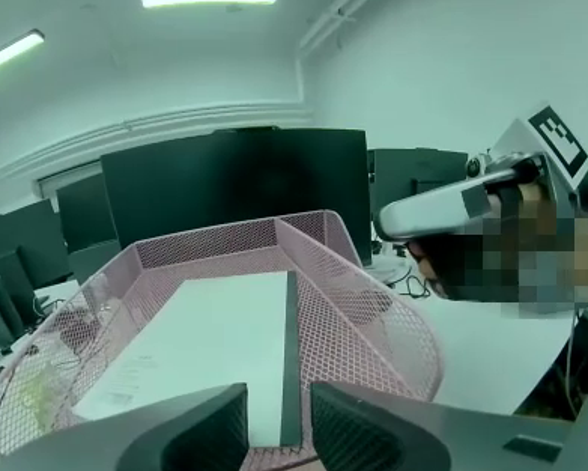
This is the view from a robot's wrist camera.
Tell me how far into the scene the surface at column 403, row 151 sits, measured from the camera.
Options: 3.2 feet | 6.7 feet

3.2 feet

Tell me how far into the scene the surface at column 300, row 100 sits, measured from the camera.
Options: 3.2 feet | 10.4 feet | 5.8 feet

10.4 feet

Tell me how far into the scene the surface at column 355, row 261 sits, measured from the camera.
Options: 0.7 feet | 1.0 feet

1.0 feet

